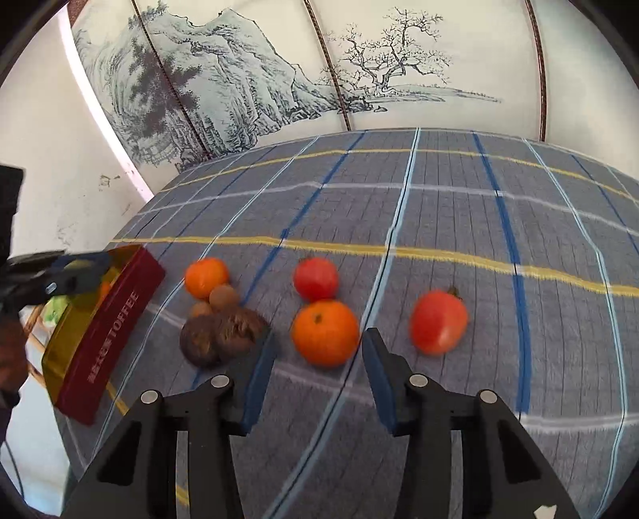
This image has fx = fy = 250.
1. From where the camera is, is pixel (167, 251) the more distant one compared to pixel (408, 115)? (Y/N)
N
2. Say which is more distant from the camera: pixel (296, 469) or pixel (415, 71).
Pixel (415, 71)
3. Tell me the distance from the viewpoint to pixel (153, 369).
17.2 cm
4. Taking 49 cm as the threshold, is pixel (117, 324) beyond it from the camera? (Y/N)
N
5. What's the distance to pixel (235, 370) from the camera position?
8.3 cm
